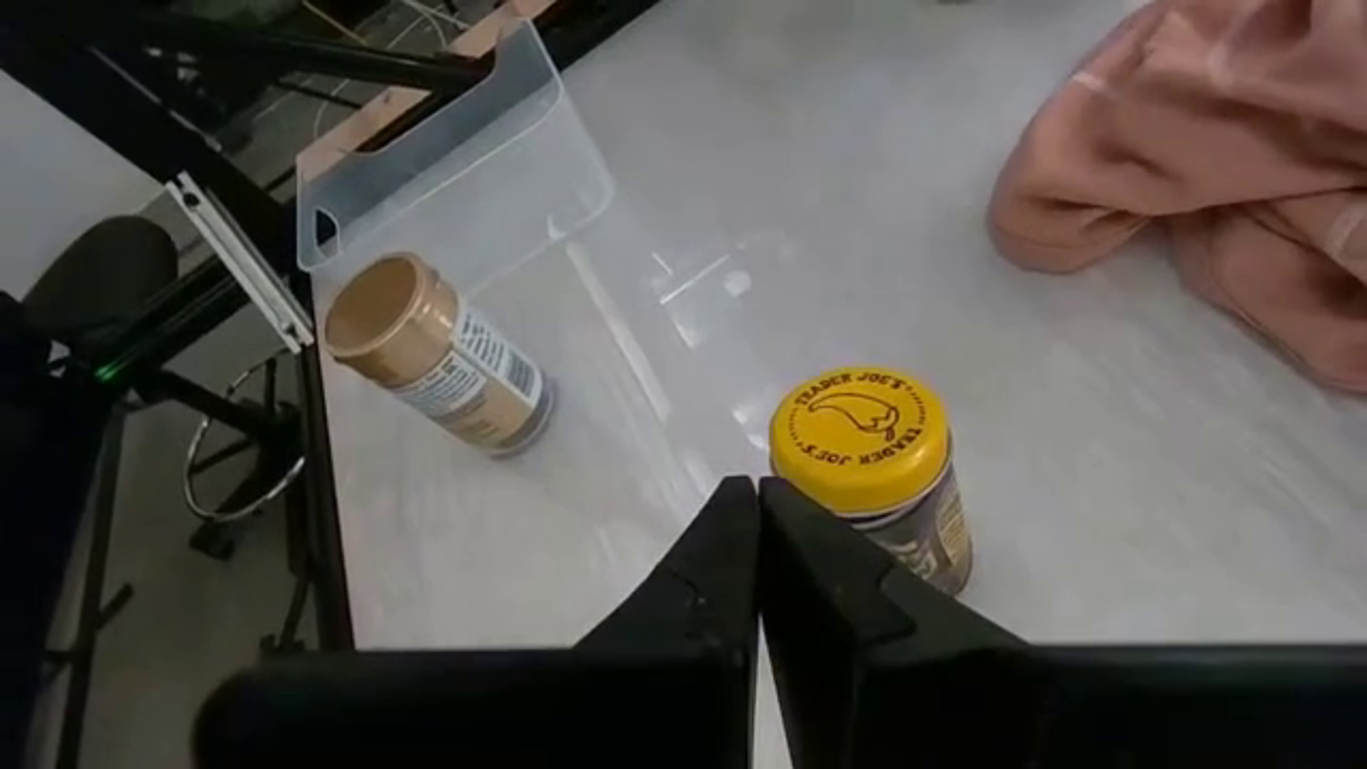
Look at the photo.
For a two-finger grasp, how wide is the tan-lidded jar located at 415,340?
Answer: About 2.2 inches across.
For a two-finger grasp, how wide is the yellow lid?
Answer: Around 1.8 inches across.
